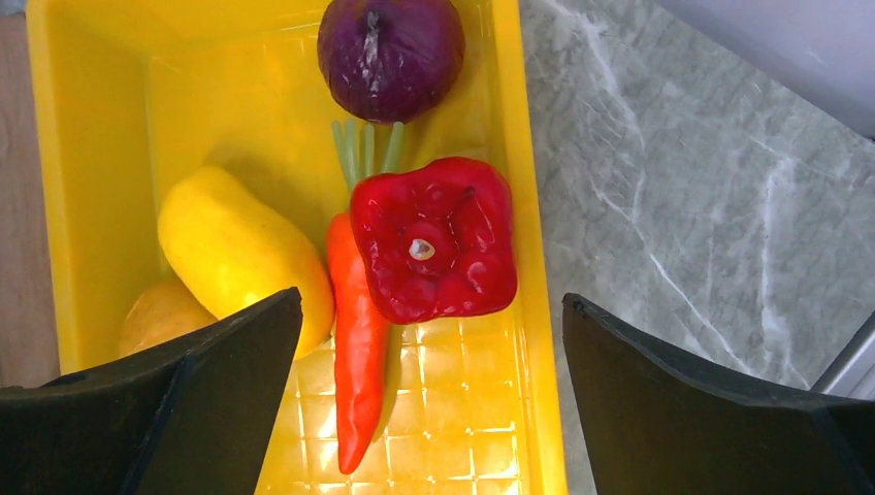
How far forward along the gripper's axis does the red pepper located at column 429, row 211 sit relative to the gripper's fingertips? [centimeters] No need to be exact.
roughly 5cm
